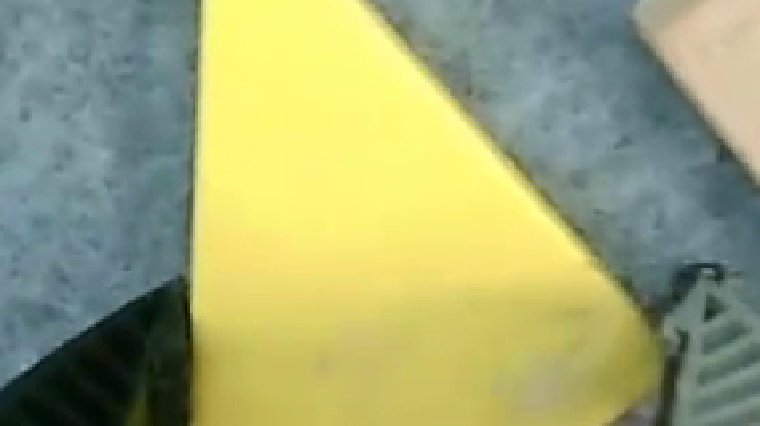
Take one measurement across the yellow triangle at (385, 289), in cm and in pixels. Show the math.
True size ~ 4.1 cm
Edge pixels: (190, 282), (626, 298)
Size in pixels = sqrt((626 - 190)**2 + (298 - 282)**2) = 436 px
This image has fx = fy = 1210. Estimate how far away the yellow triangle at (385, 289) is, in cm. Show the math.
Depth = focal length * true size / size in pixels = 1210 * 4.1 / 436 = 11.4 cm
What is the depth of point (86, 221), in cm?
12.1
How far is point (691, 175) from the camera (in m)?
0.117
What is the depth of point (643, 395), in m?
0.116
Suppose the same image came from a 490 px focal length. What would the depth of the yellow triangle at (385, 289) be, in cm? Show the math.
Depth = focal length * true size / size in pixels = 490 * 4.1 / 436 = 4.6 cm
